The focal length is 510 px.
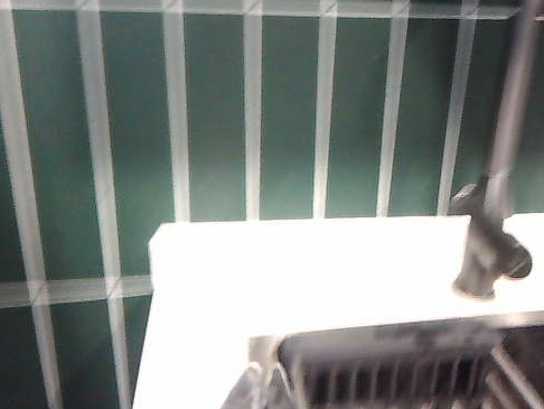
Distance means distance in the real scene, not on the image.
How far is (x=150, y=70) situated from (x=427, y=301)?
0.376 m

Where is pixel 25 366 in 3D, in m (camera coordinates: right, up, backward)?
(-0.277, -0.182, -0.609)

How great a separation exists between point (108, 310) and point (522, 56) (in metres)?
0.513

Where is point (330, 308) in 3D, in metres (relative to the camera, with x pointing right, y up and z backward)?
(0.062, -0.109, -0.533)

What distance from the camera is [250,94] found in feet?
1.742

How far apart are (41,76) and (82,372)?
0.337 metres

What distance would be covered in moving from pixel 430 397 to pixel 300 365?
0.451 ft

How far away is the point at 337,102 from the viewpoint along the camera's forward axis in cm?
54.4

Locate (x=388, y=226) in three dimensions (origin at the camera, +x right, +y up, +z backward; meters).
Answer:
(0.140, -0.027, -0.600)

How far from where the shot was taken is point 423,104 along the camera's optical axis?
0.555 meters

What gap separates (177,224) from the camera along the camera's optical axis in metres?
0.574

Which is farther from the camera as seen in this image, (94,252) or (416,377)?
(94,252)

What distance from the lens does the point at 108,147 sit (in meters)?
0.534

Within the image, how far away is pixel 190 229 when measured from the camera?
57.7cm

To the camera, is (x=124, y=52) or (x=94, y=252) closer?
(x=124, y=52)

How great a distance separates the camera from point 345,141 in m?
0.561

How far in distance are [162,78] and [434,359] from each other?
0.378 m

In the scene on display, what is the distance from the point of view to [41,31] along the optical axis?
0.489 m

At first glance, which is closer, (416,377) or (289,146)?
(416,377)

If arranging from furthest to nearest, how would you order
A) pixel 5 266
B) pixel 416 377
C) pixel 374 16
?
1. pixel 5 266
2. pixel 374 16
3. pixel 416 377

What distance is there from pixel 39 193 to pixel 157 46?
0.634ft

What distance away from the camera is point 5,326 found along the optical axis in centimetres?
58.9

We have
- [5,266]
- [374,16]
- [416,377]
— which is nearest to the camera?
[416,377]
